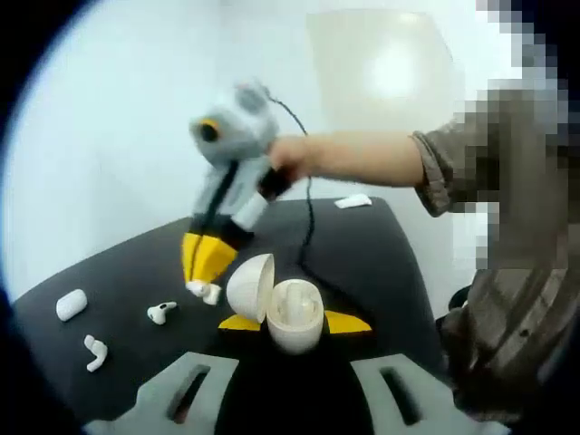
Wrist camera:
Estimate how far from the lens pixel (397, 232) is. Use inches. Just the number.
Answer: 10.9
Estimate how far from the lens pixel (180, 198) is. Use inches. Just the number.
Answer: 25.4
Estimate how far from the lens pixel (287, 304) is. Use inches. Just the number.
Answer: 3.2
Estimate how far from the lens pixel (273, 229) is. Use inches. Just the number.
Answer: 14.7
Estimate how far from the lens pixel (365, 268) is. Use inches. Just the number.
Answer: 7.4
Estimate how far from the lens pixel (329, 68) is. Use inches. Just the number.
Answer: 22.2
